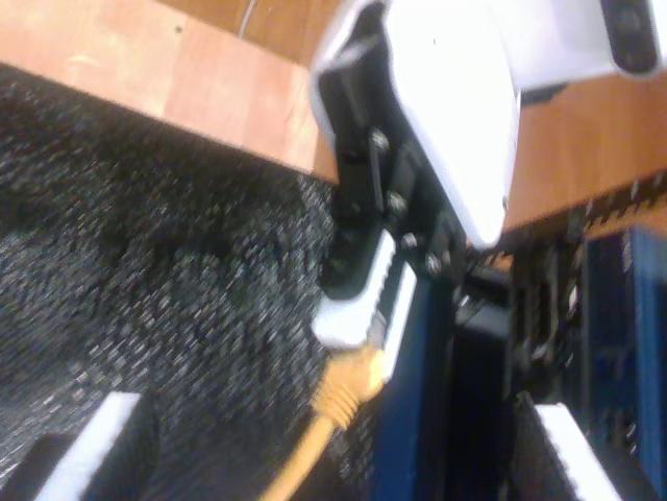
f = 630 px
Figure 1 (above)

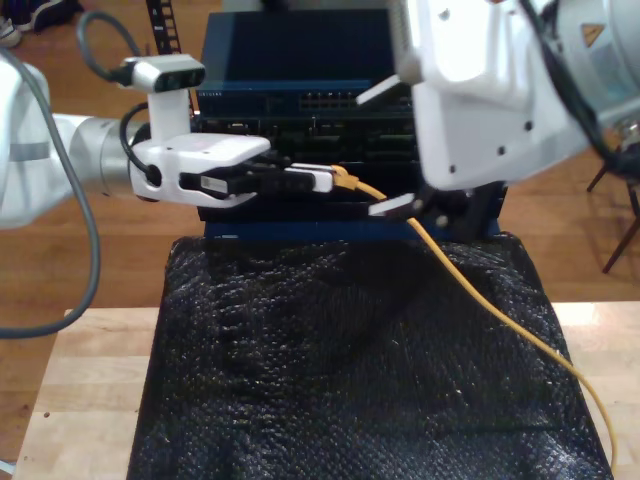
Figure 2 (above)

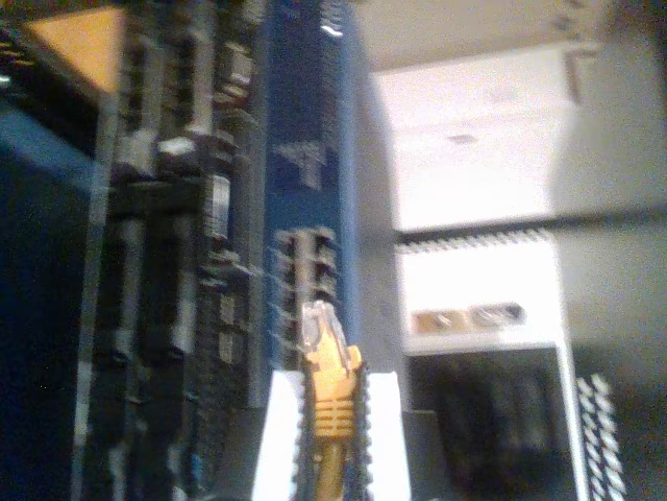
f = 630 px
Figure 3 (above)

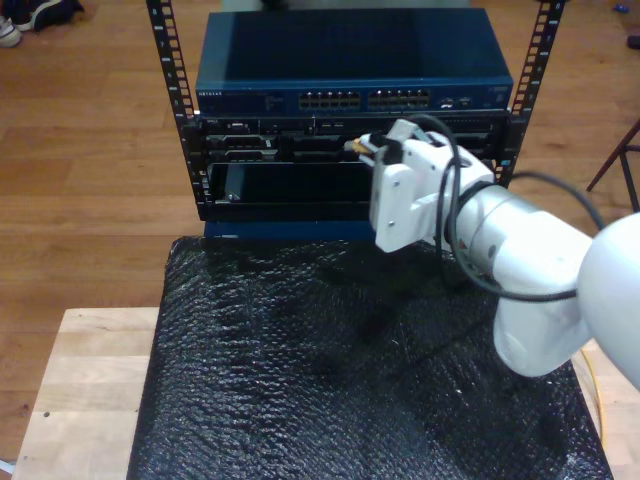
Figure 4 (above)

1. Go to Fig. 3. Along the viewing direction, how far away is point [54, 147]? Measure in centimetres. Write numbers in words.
forty-three centimetres
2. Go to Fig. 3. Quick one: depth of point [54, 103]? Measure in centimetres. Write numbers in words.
forty-three centimetres
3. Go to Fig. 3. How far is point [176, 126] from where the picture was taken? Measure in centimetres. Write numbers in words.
thirty-two centimetres
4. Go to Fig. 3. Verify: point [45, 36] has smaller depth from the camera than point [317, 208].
no
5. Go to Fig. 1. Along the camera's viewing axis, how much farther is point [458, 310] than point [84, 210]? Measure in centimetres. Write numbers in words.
sixteen centimetres
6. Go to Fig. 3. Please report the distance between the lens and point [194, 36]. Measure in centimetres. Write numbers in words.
thirty-three centimetres
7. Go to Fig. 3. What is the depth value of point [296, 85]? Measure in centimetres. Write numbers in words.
thirty-one centimetres
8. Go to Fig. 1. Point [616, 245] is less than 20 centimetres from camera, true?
no
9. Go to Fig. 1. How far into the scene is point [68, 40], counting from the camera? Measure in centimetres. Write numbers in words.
fifty-nine centimetres
